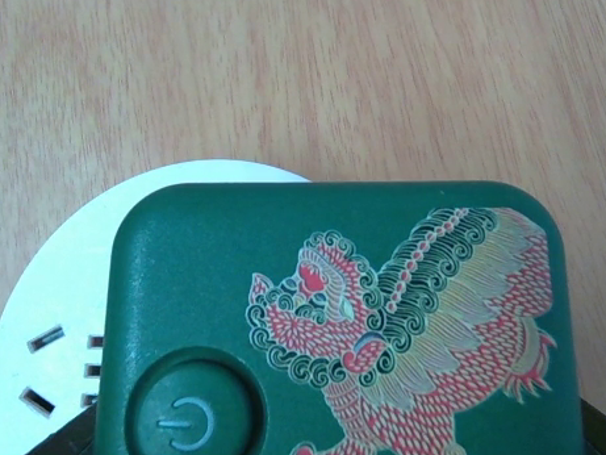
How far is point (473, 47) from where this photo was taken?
0.518ft

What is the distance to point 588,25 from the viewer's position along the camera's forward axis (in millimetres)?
156

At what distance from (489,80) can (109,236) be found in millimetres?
118

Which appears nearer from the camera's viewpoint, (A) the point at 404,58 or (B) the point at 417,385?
(B) the point at 417,385

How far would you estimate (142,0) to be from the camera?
0.172 metres

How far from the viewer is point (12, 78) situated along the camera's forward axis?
0.171 metres

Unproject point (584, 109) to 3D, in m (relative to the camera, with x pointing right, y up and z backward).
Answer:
(0.086, 0.036, -0.150)

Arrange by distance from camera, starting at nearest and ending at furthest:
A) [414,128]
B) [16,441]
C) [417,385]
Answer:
1. [417,385]
2. [16,441]
3. [414,128]

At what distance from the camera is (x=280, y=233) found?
0.061 meters

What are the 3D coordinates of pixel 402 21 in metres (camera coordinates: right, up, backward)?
(0.032, 0.066, -0.162)

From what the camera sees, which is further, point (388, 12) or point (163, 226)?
point (388, 12)

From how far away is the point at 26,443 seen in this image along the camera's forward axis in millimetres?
118

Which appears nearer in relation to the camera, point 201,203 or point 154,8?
point 201,203

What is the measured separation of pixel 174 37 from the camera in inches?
6.62

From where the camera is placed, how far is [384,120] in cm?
15.6

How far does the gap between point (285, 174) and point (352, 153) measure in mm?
23

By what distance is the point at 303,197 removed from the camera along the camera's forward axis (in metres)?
0.062

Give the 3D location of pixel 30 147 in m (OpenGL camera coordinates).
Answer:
(-0.085, 0.025, -0.165)

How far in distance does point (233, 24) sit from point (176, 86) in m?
0.028

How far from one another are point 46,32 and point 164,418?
161 millimetres

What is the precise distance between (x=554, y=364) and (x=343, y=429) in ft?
0.078

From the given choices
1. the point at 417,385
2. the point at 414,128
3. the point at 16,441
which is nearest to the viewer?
the point at 417,385
